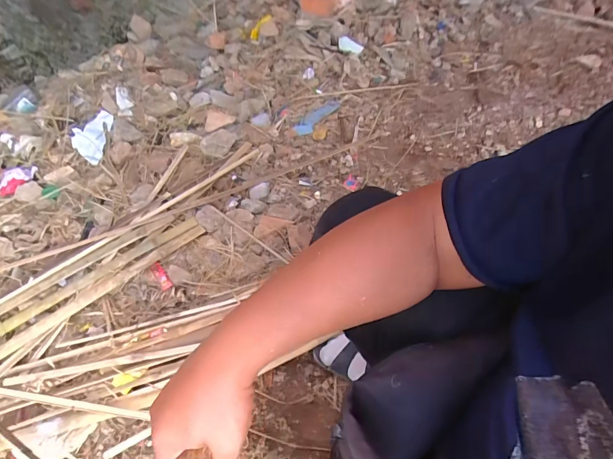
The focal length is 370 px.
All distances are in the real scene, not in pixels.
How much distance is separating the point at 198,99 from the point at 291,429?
92.9cm

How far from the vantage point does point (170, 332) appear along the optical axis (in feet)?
2.477

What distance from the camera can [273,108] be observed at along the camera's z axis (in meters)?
1.164

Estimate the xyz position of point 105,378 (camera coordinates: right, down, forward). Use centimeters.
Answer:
(-38.8, 28.8, 71.6)

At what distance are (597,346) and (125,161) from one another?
1084mm

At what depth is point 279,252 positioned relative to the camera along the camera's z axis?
87.1 cm

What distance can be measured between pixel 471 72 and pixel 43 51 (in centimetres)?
142.0

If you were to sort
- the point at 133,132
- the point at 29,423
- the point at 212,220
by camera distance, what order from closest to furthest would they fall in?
1. the point at 29,423
2. the point at 212,220
3. the point at 133,132

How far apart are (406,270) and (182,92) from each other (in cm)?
109.7

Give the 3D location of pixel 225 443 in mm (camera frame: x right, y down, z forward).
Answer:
(-67, 178, 309)

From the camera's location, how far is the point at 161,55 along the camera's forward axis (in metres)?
1.318

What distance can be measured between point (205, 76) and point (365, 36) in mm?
578

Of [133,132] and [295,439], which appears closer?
[295,439]

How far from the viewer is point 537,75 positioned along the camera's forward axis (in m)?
1.208

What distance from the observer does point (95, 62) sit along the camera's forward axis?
4.172ft

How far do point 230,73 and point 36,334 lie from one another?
2.903ft

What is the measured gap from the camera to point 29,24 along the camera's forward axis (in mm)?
1157

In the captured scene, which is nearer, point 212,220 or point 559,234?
point 559,234

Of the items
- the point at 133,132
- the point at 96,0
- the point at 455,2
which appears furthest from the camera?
the point at 455,2

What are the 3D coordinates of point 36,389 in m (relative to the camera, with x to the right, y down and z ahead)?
(-0.508, 0.302, 0.698)

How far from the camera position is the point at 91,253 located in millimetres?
848

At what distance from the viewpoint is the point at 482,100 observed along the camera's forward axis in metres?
1.119

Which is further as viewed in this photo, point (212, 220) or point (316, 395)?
point (212, 220)
